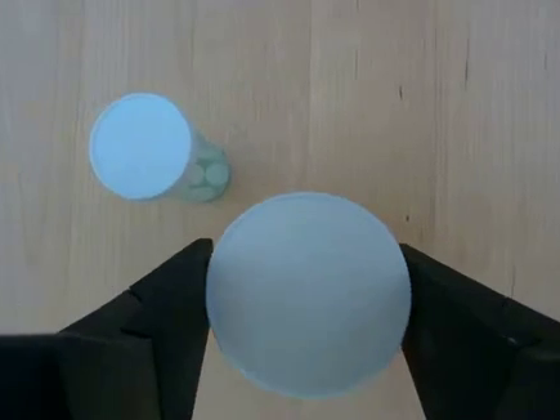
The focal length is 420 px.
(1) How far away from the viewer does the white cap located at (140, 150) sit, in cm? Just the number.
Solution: 10.3
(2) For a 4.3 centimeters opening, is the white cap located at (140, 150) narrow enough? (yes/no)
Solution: yes
